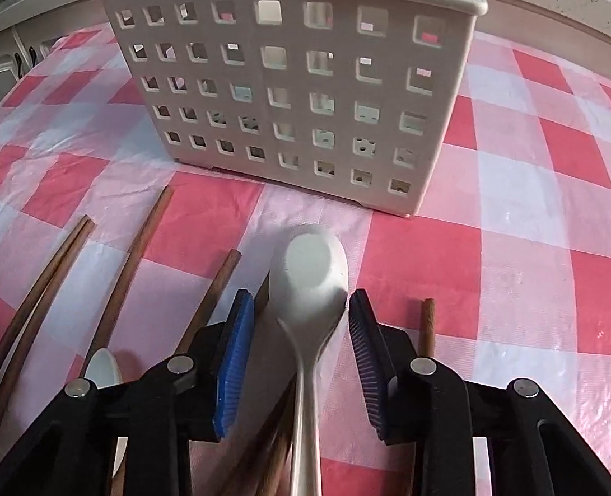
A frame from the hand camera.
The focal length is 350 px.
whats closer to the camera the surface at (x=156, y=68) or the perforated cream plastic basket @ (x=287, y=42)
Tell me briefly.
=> Pretty sure it's the perforated cream plastic basket @ (x=287, y=42).
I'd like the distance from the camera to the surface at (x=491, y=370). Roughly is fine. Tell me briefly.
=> Somewhere near 12 centimetres.
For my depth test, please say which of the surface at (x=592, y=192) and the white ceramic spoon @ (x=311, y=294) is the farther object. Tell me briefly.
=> That would be the surface at (x=592, y=192).
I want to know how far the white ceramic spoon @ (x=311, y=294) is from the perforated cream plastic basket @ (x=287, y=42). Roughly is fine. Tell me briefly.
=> Around 9 centimetres.
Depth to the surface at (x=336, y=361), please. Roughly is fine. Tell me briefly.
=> Estimated at 13 centimetres.
